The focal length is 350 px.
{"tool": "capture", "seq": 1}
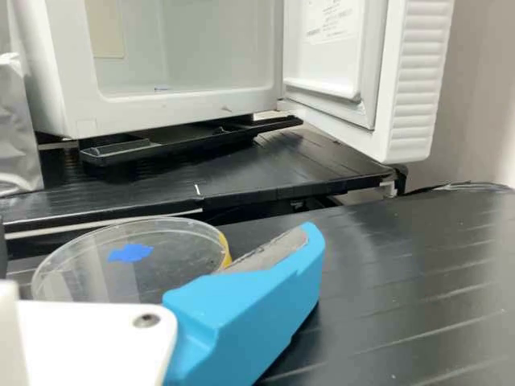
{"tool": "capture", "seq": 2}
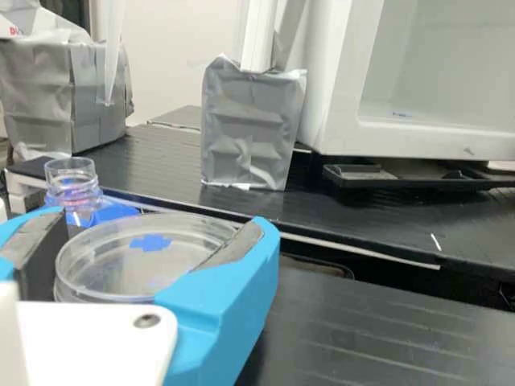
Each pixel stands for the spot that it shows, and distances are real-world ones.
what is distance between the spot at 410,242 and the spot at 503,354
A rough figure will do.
approximately 12 cm
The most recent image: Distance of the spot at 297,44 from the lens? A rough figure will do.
approximately 39 cm
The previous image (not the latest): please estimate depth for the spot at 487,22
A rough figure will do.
approximately 31 cm
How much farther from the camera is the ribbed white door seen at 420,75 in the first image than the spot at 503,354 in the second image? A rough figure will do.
6 cm
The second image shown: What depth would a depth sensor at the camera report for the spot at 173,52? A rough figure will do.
approximately 116 cm
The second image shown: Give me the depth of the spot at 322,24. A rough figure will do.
approximately 34 cm
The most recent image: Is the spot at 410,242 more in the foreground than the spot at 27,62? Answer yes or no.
yes
